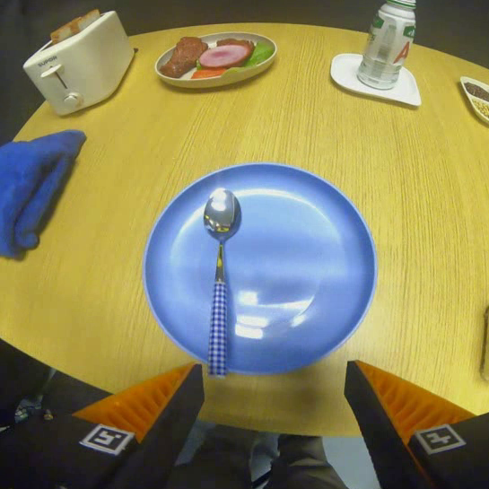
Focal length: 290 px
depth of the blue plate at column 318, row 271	26.0 cm
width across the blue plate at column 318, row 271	20.2 cm
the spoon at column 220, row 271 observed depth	24.4 cm
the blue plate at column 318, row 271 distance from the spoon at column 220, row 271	8.6 cm
